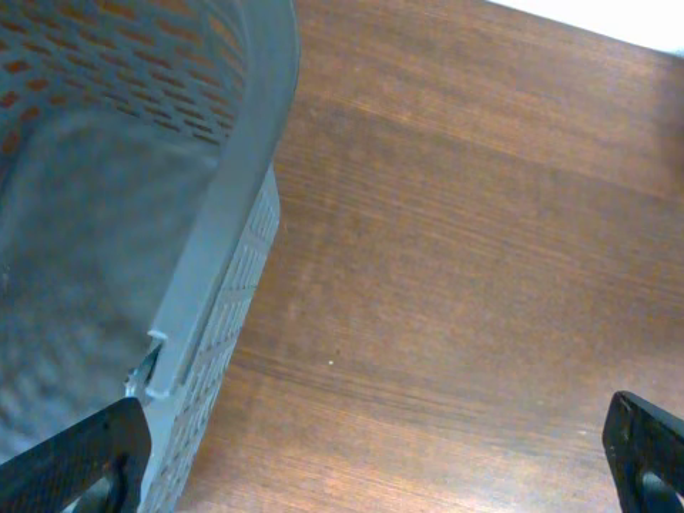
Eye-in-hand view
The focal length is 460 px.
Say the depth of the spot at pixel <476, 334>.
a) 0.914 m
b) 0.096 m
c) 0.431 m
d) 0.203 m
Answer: c
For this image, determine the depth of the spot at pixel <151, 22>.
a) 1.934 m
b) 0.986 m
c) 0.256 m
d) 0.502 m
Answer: c
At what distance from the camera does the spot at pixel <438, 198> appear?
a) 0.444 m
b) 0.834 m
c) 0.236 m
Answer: a
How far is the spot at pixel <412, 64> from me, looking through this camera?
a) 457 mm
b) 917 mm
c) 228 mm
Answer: a
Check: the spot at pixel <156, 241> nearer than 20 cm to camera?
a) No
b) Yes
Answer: a
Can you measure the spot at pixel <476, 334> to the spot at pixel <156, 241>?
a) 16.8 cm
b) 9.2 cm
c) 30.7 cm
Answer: c
